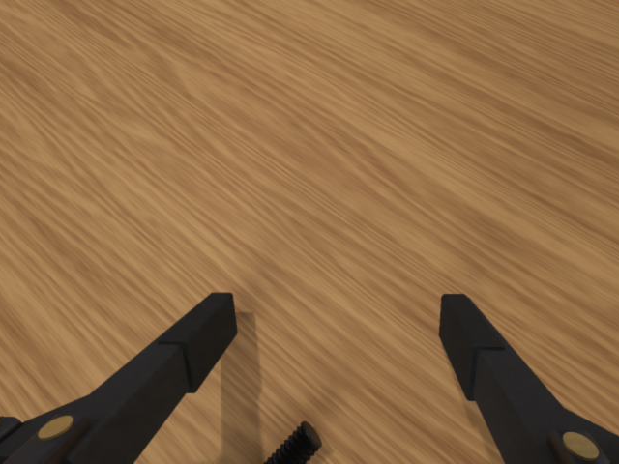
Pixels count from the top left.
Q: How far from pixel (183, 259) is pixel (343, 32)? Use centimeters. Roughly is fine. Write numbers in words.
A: Sixteen centimetres.
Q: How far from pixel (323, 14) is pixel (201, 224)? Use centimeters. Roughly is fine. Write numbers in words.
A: Fifteen centimetres.
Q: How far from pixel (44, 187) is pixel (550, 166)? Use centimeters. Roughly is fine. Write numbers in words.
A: Twenty-five centimetres.
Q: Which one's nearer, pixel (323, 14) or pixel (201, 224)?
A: Pixel (201, 224).
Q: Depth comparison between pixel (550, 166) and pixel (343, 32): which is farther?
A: Pixel (343, 32).
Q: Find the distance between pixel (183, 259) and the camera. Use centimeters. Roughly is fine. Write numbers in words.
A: Fourteen centimetres.
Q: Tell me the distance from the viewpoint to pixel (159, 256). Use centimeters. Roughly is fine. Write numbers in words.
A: Fourteen centimetres.
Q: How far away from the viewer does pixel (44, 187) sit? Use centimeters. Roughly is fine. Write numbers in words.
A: Sixteen centimetres.
